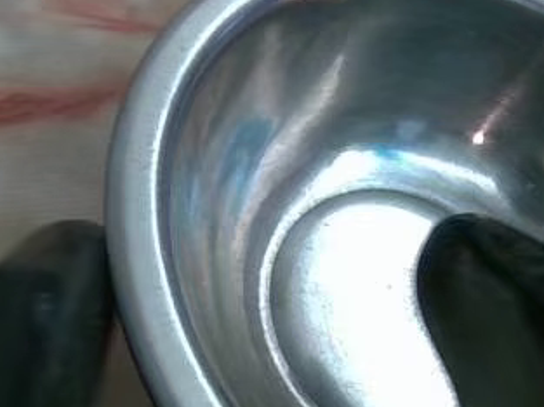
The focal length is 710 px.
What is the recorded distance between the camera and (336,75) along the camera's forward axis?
5.54 inches

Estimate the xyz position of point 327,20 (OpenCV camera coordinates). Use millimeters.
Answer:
(10, -33, 128)

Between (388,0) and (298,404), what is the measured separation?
0.07 metres

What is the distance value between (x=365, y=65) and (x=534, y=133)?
0.04 m

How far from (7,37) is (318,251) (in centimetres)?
8.3

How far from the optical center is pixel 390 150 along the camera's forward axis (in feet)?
0.51

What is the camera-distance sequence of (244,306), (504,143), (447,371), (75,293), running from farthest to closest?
(504,143) → (244,306) → (447,371) → (75,293)

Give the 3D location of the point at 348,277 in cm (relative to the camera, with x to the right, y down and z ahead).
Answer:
(1.5, 1.5, 14.2)

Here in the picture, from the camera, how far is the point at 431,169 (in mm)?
159

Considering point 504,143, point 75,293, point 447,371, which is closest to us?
point 75,293

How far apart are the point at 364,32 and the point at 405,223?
42mm

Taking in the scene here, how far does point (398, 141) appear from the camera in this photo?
0.15m

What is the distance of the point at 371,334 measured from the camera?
13.8 centimetres

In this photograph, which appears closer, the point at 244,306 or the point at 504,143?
the point at 244,306

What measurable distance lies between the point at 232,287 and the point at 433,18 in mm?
64

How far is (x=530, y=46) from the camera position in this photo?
141mm

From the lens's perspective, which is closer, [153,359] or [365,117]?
[153,359]

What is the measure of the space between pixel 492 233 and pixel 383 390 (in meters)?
0.05

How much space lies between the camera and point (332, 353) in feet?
0.44

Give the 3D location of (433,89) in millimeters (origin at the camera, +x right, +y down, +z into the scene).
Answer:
(34, -24, 149)

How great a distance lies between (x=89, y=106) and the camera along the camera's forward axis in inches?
5.86

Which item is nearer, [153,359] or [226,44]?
[153,359]

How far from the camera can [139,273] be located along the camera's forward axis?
0.280 ft
